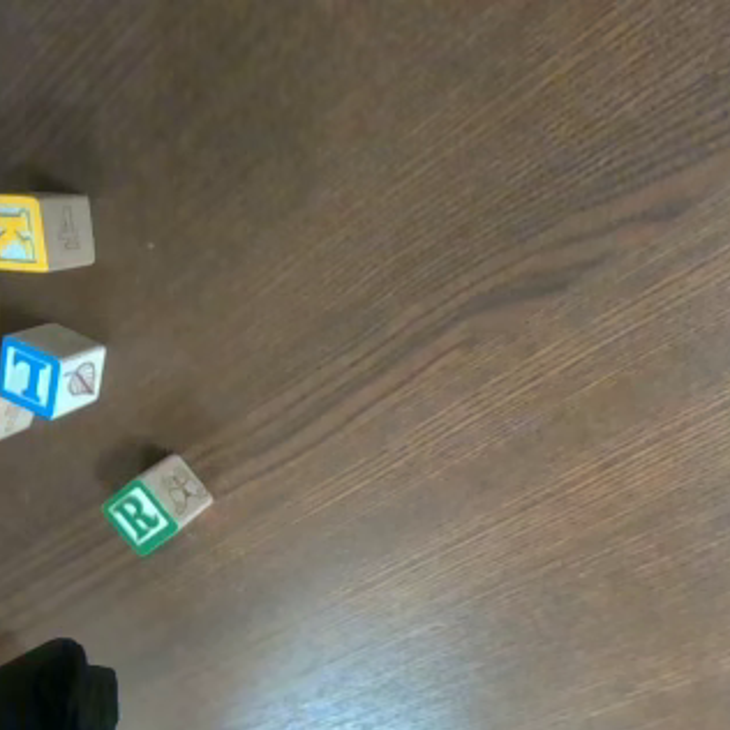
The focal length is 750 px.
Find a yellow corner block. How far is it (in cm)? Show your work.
Pixel: (10, 211)
Edge pixels: (7, 196), (18, 271)
Size in the image = √((18 - 7)² + (271 - 196)²) = 76 px
Actual size ≈ 3.1 cm
Distance from the camera = focal length · actual size / size in the image = 750 · 3.1 / 76 = 30.6 cm
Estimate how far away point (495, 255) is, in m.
0.297
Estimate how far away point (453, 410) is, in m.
0.322
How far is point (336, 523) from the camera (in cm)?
35.3
